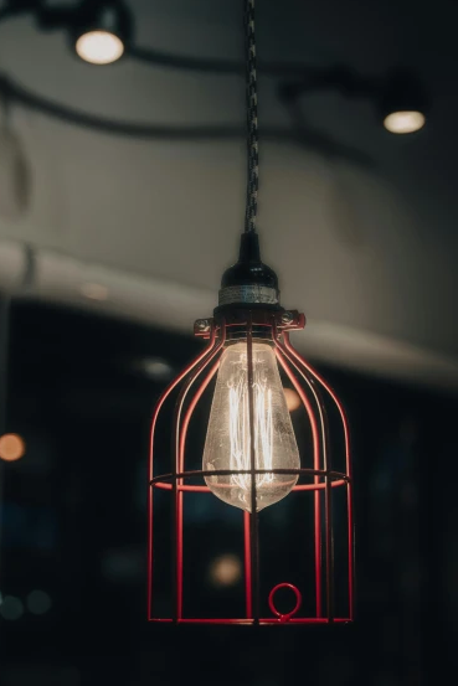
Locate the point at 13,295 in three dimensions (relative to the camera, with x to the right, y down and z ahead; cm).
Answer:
(-43, -9, 212)

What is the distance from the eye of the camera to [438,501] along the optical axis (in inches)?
123

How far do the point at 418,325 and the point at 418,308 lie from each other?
5 cm

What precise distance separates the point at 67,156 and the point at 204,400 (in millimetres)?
654

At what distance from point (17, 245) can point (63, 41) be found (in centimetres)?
50

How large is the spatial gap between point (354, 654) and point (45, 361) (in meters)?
1.20

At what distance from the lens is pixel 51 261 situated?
2.18 m

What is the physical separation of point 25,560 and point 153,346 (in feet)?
1.83

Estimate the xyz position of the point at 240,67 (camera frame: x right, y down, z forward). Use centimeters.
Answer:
(3, -68, 267)

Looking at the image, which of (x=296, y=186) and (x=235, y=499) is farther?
(x=296, y=186)

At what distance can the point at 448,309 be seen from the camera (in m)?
3.23

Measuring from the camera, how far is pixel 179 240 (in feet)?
8.15

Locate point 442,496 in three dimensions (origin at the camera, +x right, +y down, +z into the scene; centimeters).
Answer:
(63, 45, 315)

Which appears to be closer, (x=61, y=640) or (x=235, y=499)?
(x=235, y=499)

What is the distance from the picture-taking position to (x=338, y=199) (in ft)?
9.54

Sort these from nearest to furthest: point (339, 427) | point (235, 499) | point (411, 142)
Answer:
1. point (235, 499)
2. point (339, 427)
3. point (411, 142)

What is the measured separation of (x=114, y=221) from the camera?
236 cm

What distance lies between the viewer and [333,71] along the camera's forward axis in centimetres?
286

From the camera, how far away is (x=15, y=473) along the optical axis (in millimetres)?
2106

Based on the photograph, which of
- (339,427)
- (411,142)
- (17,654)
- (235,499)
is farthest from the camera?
(411,142)

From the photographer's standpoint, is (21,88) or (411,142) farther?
(411,142)

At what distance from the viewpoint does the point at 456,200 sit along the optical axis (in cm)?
332

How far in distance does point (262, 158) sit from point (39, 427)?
0.96 metres
